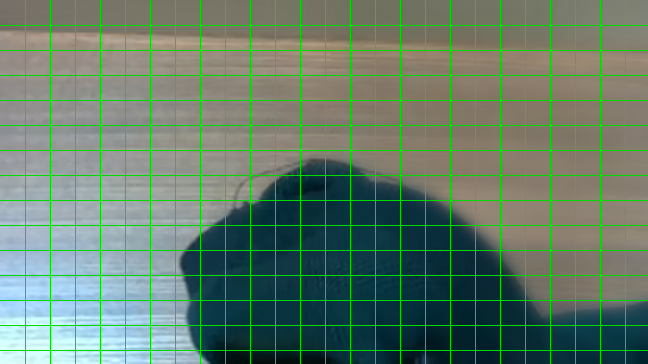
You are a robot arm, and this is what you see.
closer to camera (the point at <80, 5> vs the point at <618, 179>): point at <618, 179>
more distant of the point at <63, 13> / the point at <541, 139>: point at <63, 13>
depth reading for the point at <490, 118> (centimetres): 48.2
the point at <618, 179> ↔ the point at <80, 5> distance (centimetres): 43.6
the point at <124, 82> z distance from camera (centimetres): 53.3
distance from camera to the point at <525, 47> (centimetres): 51.8
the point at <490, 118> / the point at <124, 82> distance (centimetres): 28.6
